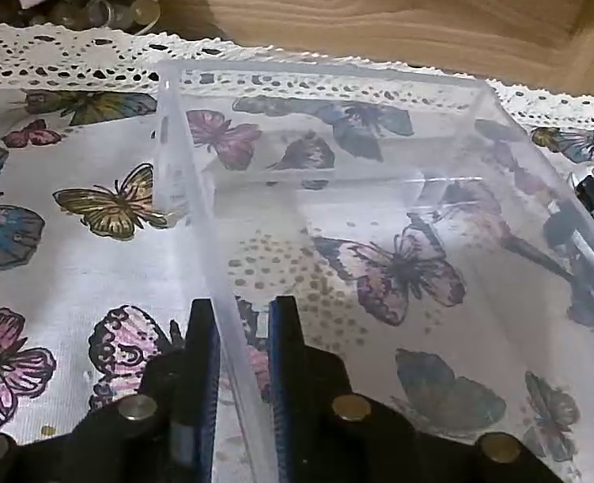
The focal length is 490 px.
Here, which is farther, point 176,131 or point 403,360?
point 403,360

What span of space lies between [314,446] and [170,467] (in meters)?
0.023

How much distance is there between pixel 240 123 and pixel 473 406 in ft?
0.518

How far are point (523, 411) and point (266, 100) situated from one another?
178mm

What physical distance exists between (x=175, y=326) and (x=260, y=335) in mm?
33

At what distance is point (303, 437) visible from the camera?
77 mm

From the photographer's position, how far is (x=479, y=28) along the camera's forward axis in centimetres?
39.8

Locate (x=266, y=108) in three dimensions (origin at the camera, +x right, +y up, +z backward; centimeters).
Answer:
(-1.2, 5.5, -19.4)

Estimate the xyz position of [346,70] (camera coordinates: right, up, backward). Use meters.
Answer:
(0.021, 0.069, -0.188)

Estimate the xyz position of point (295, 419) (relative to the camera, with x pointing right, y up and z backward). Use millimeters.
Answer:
(0, -31, -80)

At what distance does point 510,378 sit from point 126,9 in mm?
281

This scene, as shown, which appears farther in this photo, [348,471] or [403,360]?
[403,360]

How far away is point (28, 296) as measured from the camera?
167 mm

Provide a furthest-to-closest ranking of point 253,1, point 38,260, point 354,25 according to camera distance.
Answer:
point 354,25, point 253,1, point 38,260

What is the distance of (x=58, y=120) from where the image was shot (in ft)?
0.742

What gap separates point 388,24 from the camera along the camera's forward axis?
1.232ft

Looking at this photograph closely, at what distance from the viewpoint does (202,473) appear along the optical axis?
0.072 meters

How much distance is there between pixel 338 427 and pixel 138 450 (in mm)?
33

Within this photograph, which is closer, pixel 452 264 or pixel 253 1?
pixel 452 264

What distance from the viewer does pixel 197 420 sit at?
0.256 feet

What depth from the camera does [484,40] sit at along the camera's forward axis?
0.409 m

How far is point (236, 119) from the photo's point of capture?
19.8cm

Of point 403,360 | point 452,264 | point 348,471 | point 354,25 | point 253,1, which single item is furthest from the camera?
point 354,25
